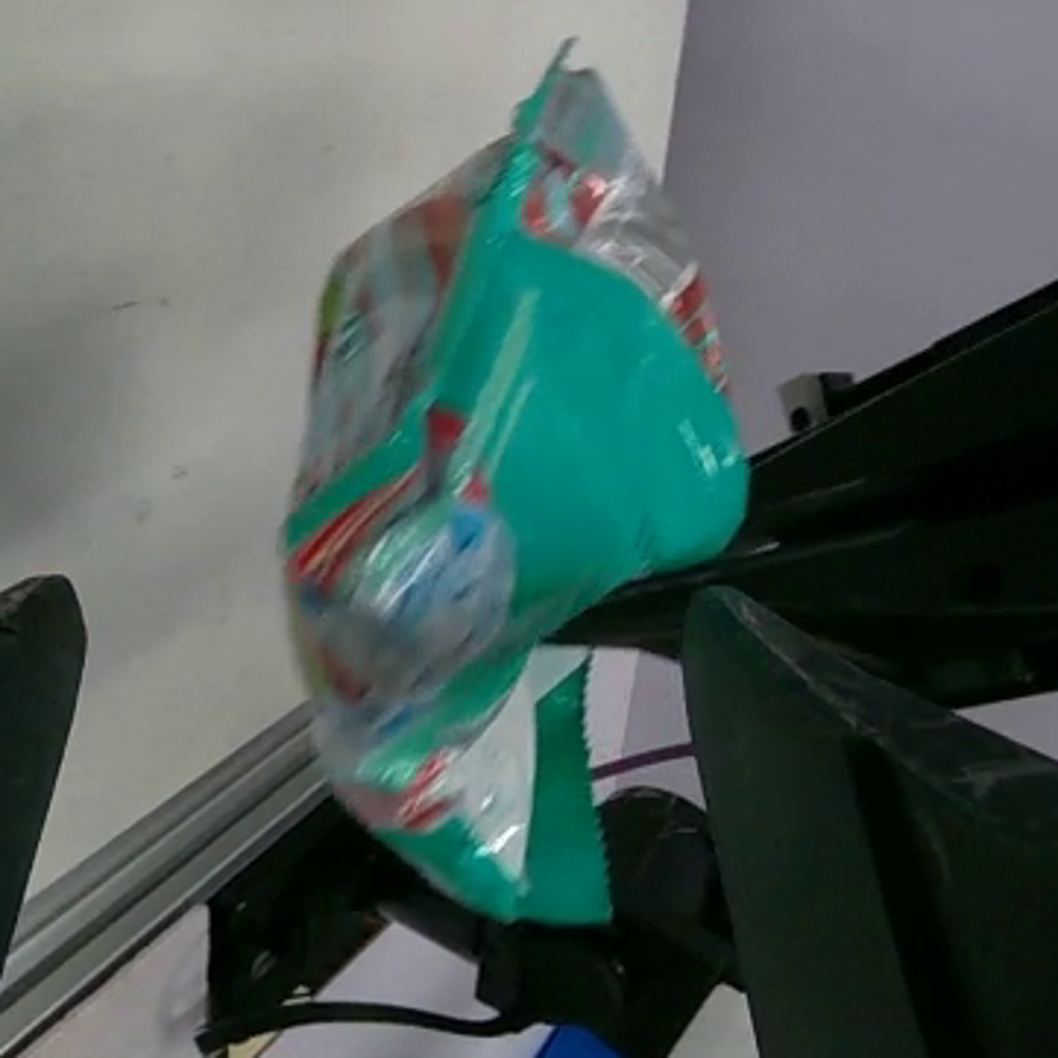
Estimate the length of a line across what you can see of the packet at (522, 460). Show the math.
Physical span: about 15.2 cm
Endpoints: (453, 896), (585, 71)
Span in the image = sqrt((585 - 453)^2 + (896 - 71)^2) = 835 px
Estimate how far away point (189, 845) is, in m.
0.369
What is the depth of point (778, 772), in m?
0.108
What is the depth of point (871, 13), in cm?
54.2
